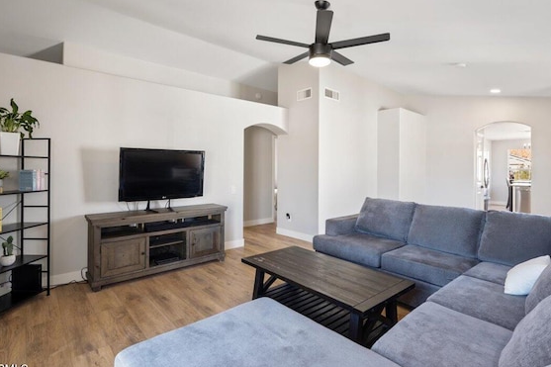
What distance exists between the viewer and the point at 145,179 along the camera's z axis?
3669mm

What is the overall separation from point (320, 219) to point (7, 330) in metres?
4.06

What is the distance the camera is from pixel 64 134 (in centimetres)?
329

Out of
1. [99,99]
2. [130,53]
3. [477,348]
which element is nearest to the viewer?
[477,348]

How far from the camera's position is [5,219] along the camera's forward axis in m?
3.02

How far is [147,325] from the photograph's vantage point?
2.51 metres

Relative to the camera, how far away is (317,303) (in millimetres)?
2687

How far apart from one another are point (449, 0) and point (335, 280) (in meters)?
2.70

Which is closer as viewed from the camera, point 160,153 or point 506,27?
point 506,27

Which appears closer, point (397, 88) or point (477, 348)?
point (477, 348)

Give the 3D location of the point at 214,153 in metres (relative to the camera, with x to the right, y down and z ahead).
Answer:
(-0.98, -0.47, 4.61)

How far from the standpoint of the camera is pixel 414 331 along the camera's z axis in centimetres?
156

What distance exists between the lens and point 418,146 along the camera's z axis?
6.51 meters

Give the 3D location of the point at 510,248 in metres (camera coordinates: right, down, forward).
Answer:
(2.13, 0.59, 2.67)

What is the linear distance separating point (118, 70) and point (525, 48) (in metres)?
5.35

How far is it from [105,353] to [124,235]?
1.43 m

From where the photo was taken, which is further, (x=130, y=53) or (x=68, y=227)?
(x=130, y=53)

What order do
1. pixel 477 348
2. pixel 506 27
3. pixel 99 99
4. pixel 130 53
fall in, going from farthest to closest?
pixel 130 53 > pixel 99 99 > pixel 506 27 > pixel 477 348

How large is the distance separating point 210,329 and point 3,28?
14.7 feet

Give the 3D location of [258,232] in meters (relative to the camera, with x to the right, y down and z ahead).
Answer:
(-0.35, 1.01, 5.99)

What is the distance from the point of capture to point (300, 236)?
5.45 metres

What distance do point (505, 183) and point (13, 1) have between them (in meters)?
14.2

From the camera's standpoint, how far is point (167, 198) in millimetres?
3878
